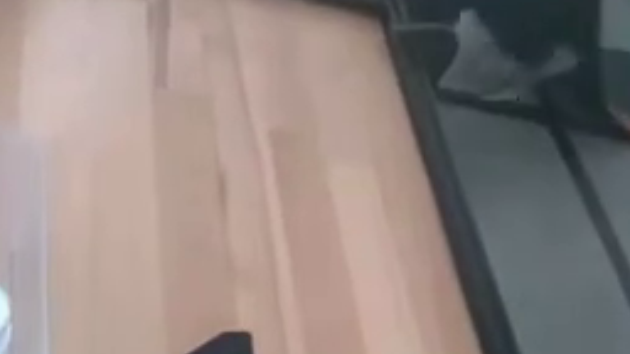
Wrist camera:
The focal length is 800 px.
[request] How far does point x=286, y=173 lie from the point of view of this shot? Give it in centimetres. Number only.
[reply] 64.5
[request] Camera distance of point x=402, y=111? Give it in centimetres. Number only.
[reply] 75.7
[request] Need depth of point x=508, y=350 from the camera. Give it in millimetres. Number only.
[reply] 593
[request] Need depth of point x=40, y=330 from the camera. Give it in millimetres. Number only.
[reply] 478
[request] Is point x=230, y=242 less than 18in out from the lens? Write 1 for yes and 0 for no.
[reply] 0
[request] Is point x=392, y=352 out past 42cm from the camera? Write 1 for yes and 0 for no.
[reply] 1
